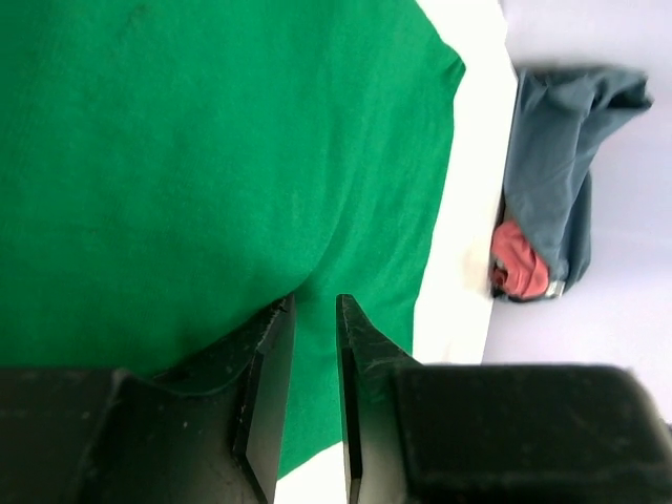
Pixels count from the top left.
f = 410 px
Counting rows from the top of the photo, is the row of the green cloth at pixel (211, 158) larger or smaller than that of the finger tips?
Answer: smaller
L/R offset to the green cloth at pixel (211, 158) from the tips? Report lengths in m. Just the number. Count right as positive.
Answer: -0.026
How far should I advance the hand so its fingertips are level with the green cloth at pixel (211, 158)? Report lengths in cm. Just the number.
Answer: 1.0
